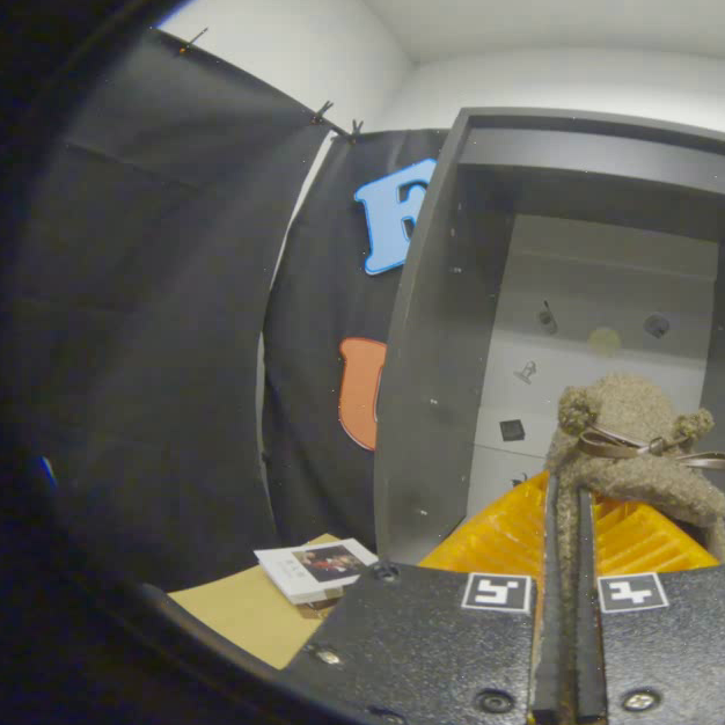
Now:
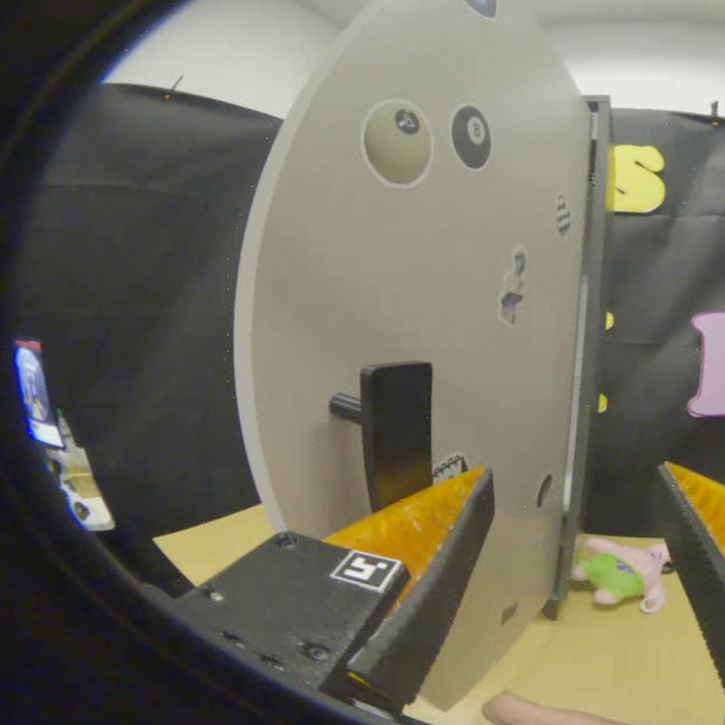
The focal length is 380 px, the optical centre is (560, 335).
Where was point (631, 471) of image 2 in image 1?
hidden
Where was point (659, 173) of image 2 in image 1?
out of view
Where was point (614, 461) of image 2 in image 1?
hidden
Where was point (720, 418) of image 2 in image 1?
out of view
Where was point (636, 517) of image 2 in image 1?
hidden
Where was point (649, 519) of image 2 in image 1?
hidden
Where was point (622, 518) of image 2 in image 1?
hidden
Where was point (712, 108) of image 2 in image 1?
out of view
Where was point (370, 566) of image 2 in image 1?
on the gripper
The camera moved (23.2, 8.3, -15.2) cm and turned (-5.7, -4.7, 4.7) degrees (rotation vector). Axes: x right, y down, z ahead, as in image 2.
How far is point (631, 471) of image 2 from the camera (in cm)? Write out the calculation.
Match in image 1: hidden, so can't triangulate
Depth by eye ≈ 105.8 cm
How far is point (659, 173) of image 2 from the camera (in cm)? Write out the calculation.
Match in image 1: out of view, so can't triangulate
Depth by eye ≈ 103.9 cm
